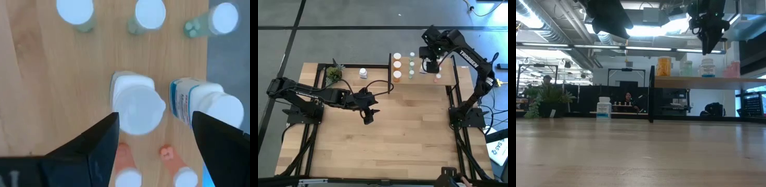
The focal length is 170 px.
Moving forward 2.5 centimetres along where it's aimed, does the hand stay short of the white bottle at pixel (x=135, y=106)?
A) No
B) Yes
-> A
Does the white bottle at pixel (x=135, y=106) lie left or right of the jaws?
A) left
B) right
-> A
